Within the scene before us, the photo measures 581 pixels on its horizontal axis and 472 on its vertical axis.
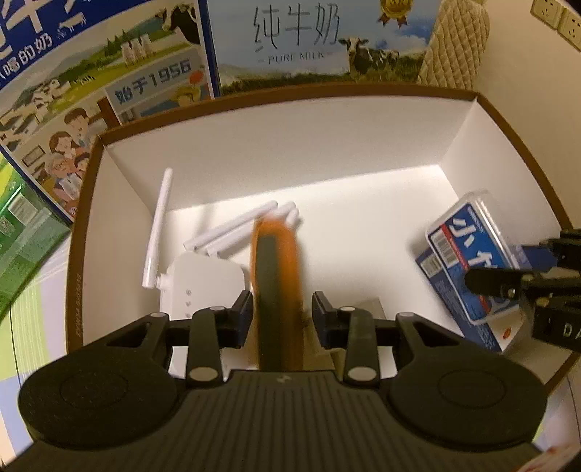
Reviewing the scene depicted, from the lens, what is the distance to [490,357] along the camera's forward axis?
0.054 m

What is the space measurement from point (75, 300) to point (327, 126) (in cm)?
19.9

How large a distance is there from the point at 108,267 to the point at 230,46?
0.201 meters

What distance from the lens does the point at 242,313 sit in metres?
0.107

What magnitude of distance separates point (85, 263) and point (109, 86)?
0.478ft

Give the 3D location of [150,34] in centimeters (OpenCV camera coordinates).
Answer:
(-10.3, -15.2, 14.6)

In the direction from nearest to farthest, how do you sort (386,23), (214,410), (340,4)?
(214,410), (340,4), (386,23)

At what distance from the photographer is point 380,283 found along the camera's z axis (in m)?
0.206

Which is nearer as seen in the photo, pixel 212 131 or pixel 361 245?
pixel 212 131

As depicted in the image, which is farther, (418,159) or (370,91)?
(418,159)

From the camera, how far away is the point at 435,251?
187 millimetres

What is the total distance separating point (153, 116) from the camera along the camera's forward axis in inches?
5.79

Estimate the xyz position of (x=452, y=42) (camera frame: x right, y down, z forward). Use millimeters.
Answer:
(341, -386, 366)

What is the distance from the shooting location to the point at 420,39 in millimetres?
226

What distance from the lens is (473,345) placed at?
0.060 meters

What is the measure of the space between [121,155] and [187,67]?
9.9 centimetres

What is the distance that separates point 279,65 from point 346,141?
0.104 meters

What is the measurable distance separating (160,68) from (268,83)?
0.109 metres

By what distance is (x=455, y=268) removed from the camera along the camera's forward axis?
17.2 cm

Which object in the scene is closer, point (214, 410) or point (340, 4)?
point (214, 410)

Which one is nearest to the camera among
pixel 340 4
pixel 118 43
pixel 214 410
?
pixel 214 410

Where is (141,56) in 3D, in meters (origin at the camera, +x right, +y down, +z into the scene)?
(-0.113, -0.139, 0.158)

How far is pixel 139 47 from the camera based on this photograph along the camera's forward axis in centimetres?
15.0
